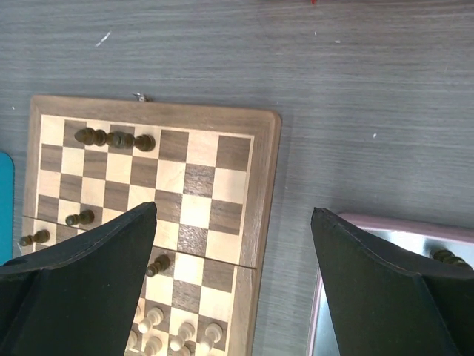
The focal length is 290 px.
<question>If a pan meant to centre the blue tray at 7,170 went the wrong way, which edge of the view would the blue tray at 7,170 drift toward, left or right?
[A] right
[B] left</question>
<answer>B</answer>
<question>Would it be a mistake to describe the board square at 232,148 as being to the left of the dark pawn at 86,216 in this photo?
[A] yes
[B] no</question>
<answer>A</answer>
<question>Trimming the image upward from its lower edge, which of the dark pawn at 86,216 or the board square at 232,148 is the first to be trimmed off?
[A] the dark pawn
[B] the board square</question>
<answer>A</answer>
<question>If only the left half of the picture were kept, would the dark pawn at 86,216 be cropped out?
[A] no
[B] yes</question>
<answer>A</answer>
